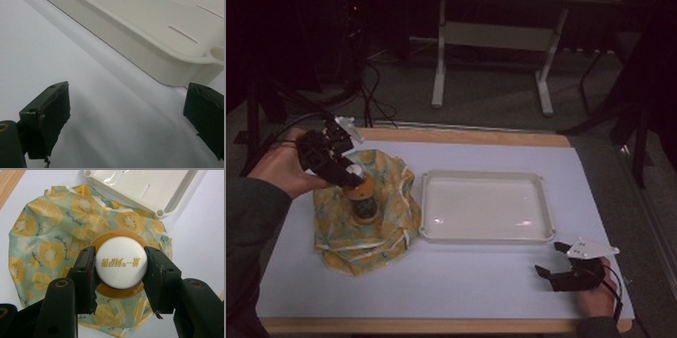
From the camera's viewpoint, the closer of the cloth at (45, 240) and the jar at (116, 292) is the jar.
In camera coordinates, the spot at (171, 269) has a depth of 7.8 centimeters.
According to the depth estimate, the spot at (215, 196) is 32.0 centimeters from the camera.
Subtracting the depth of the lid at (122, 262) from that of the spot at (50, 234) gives 15.2 centimeters.
